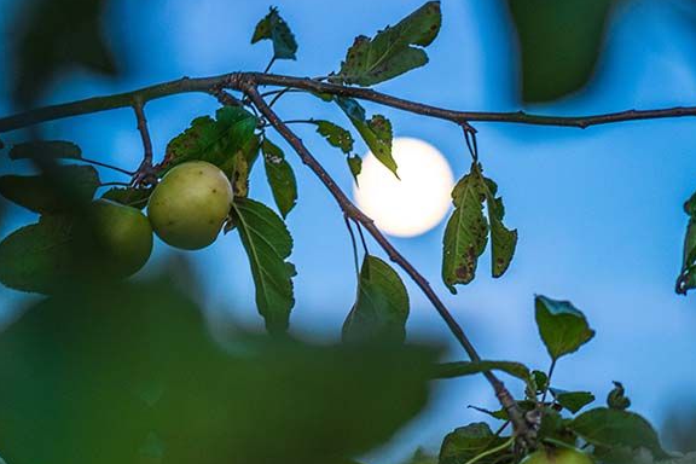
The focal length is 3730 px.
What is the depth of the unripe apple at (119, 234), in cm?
225.1
